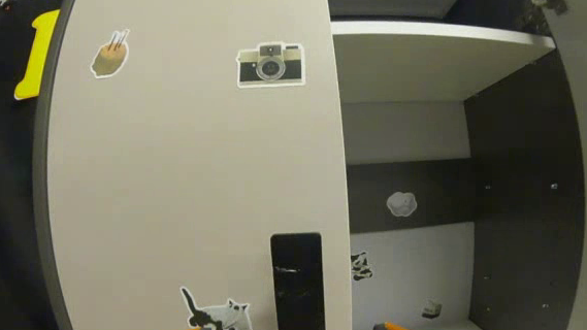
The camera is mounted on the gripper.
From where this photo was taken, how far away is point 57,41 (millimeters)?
Around 244 mm.
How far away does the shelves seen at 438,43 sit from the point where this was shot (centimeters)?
I'd estimate 28.2 cm.
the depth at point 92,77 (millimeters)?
About 239 mm from the camera.
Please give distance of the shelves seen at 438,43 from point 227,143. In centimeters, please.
About 22.6 cm.
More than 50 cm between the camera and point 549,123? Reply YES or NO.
NO
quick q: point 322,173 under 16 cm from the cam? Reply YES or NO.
NO
